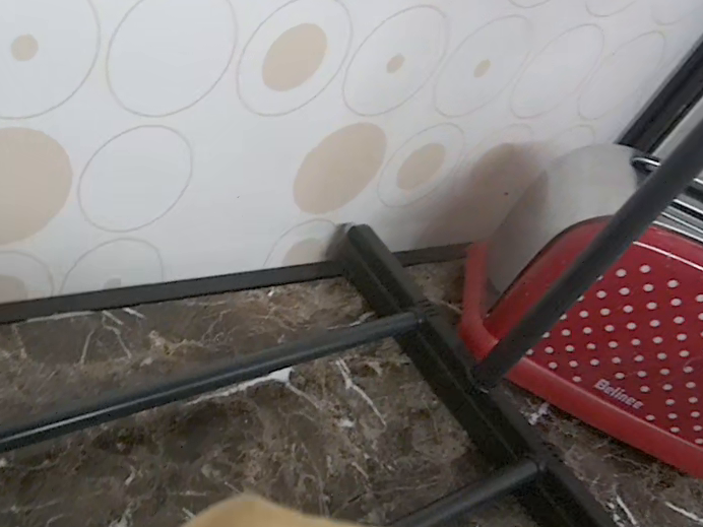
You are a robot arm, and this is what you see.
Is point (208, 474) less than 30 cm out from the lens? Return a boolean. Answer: false
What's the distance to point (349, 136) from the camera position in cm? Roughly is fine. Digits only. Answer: 67
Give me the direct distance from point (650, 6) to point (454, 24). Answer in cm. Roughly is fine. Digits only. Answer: 26
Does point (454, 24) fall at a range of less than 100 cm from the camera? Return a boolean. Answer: true
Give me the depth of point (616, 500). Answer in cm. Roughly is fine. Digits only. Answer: 70
